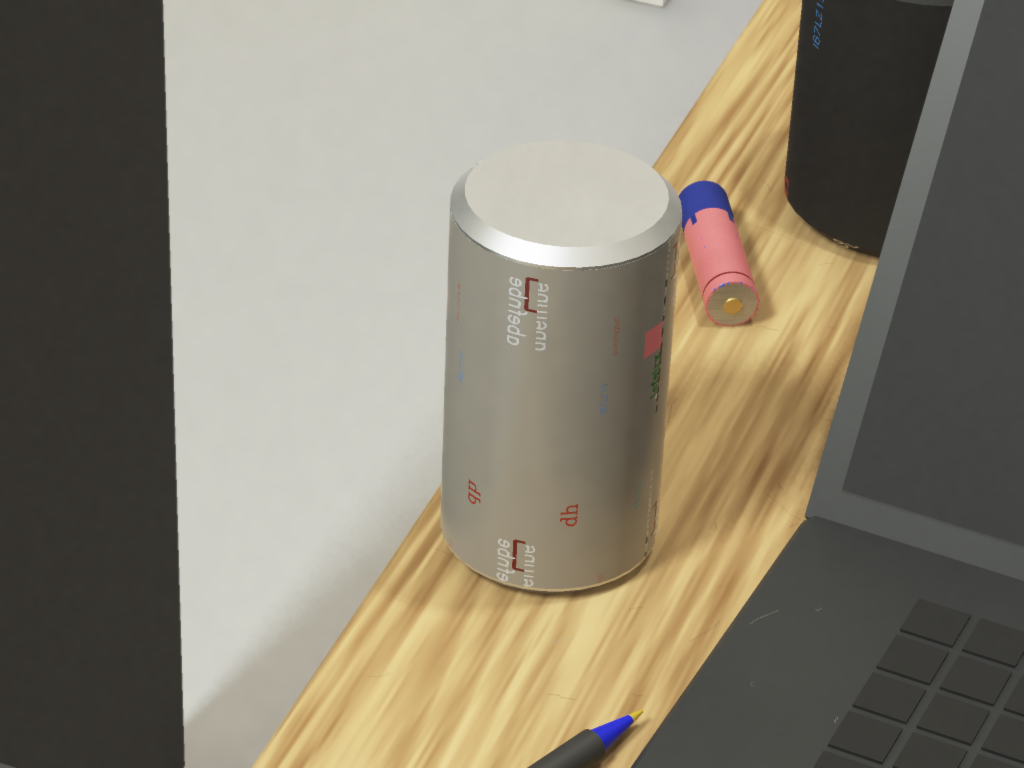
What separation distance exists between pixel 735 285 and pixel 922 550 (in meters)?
0.144

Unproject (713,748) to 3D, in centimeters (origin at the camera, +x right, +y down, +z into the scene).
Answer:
(5.5, 10.0, 88.2)

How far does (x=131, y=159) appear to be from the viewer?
1.526m

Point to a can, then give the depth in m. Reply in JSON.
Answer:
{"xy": [557, 363], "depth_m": 0.902}

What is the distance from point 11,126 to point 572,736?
58.4 cm

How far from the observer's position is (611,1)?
8.384 feet

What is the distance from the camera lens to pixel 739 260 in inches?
42.44

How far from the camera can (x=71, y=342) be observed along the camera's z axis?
4.950 ft

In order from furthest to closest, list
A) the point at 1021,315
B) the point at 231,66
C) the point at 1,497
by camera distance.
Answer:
1. the point at 231,66
2. the point at 1,497
3. the point at 1021,315

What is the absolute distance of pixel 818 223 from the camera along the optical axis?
1.115 meters

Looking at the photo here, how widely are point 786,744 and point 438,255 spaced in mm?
1372

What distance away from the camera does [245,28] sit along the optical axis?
2.497m

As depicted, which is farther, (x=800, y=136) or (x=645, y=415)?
(x=800, y=136)

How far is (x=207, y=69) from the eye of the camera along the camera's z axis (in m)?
2.441

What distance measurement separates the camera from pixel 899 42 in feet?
3.480

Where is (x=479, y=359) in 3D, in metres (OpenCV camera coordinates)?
(-0.009, -0.007, 0.913)

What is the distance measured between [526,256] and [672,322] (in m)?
0.060

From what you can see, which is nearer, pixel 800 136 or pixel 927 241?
pixel 927 241
